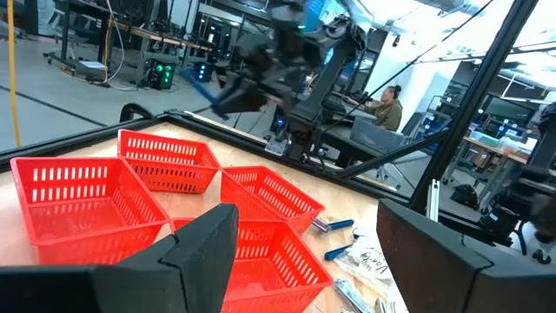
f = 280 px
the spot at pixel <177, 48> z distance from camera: 385.2 cm
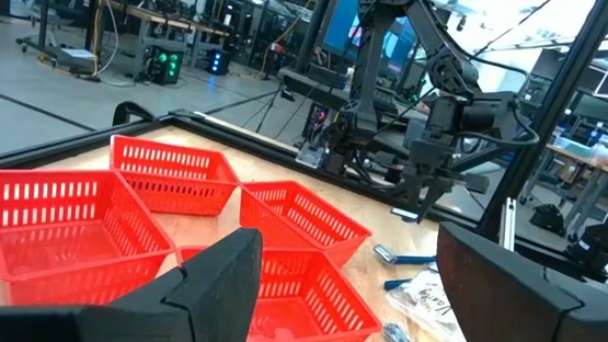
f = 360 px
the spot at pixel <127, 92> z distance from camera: 336.0 cm
